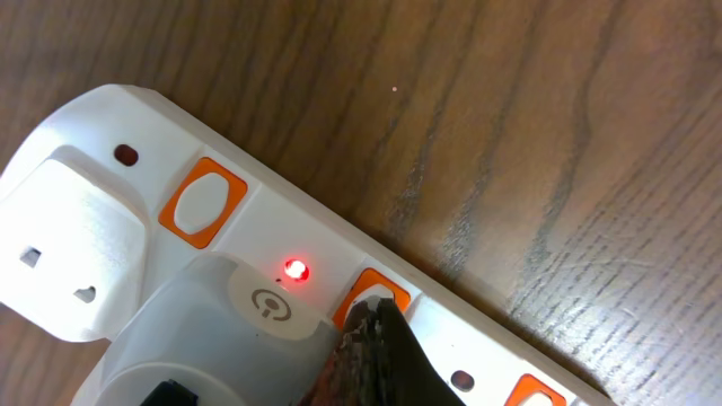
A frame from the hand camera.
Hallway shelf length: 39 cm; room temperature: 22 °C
sideways offset the orange switch located at (363,289) vs gripper
(in mm) Answer in a sentence.
Compared with the fingertips, the orange switch located at (363,289) sits off to the side by 2 millimetres to the right.

Which way is the red lamp located at (296,270), left or right of the gripper jaws? Answer in a sentence.
With the gripper as reference, the red lamp located at (296,270) sits to the left.

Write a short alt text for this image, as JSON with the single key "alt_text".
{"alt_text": "White power strip with orange-framed switches and a glowing red light on a wooden surface"}

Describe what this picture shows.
A white power strip with orange-framed switches lies on a brown wooden surface, with plugs in it, one red light glowing and a dark gripper at the bottom edge.

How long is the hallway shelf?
39 cm

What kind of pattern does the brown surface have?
Dark wood grain streaks

